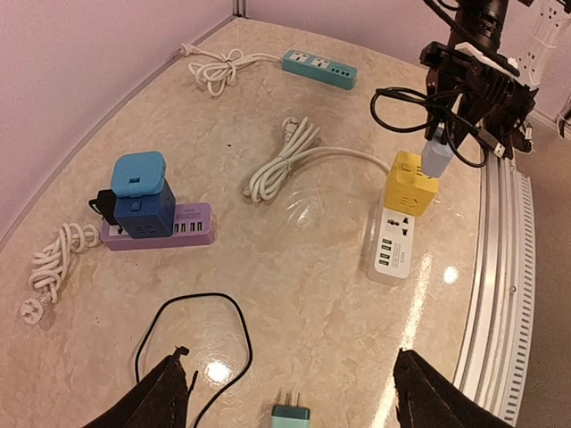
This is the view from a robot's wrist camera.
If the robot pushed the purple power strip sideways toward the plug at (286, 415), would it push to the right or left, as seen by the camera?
right
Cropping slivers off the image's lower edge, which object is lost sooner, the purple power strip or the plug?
the plug
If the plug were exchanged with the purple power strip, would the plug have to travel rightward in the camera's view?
no
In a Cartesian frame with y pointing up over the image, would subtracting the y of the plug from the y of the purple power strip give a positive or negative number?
positive
